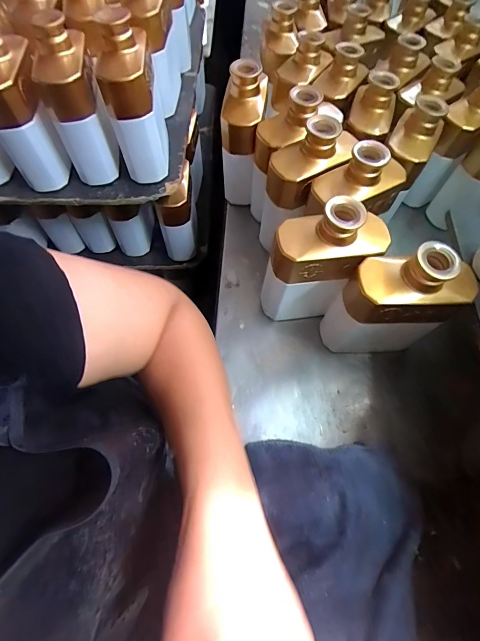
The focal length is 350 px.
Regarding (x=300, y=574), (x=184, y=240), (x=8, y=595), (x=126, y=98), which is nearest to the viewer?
(x=8, y=595)

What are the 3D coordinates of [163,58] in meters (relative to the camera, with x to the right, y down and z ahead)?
(-0.099, -0.339, 0.448)

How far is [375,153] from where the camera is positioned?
0.348m

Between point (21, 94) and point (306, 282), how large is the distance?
1.181ft

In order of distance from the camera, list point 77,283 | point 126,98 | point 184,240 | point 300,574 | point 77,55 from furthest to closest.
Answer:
point 184,240
point 126,98
point 77,55
point 300,574
point 77,283

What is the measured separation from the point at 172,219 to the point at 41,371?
0.369 metres

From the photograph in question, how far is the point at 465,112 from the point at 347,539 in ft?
1.682

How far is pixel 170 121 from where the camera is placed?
52.8 centimetres

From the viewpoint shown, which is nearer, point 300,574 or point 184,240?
point 300,574

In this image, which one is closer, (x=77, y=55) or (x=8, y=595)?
(x=8, y=595)

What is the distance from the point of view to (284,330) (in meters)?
0.447

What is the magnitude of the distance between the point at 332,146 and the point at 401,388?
0.288m

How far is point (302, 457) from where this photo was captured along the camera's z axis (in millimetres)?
288

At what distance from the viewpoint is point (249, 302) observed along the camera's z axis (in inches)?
18.16

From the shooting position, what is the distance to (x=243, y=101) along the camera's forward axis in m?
0.413

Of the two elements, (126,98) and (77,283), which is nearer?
(77,283)

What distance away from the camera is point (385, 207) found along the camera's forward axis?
0.404m

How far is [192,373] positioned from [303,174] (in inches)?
10.09

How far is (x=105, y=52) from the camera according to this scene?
14.19 inches

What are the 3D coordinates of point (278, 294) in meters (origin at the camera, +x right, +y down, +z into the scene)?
(0.044, -0.029, 0.391)

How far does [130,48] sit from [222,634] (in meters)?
0.470

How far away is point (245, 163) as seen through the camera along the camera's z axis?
17.71 inches

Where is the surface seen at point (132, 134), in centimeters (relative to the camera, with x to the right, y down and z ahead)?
(-12.8, -22.2, 41.3)
